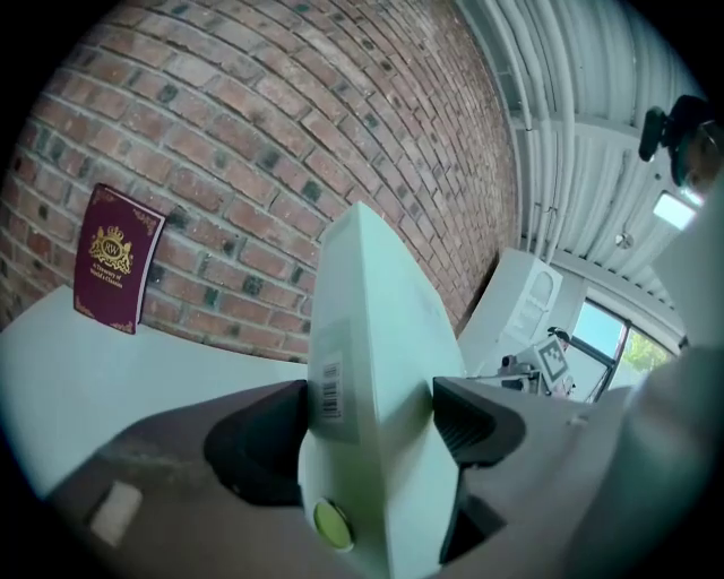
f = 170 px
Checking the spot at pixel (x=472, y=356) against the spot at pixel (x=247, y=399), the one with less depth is the spot at pixel (x=247, y=399).
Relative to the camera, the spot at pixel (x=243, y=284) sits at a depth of 308 mm.
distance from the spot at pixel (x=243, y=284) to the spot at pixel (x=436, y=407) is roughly 380 mm
